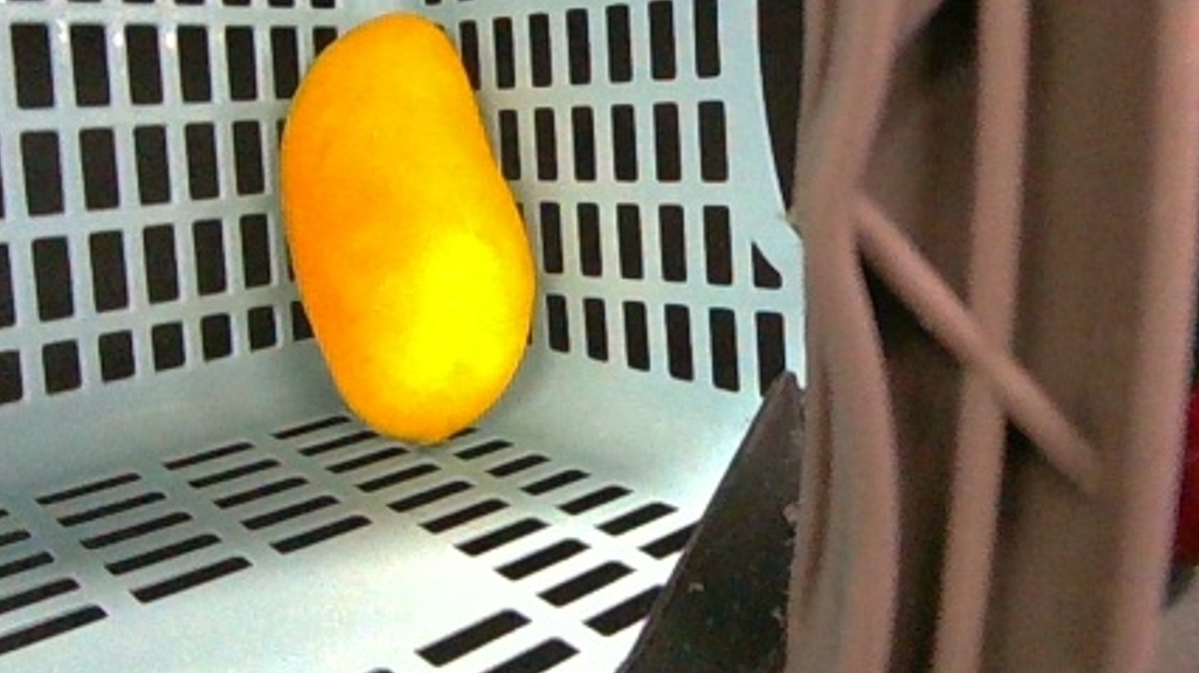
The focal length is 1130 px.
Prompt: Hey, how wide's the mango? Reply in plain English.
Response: Edge to edge, the mango spans 6.0 cm.

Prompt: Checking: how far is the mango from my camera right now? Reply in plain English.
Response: The z-distance from the camera to the mango is 28.8 cm.

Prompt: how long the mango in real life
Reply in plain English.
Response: At its longest, the mango measures roughly 10.9 cm.

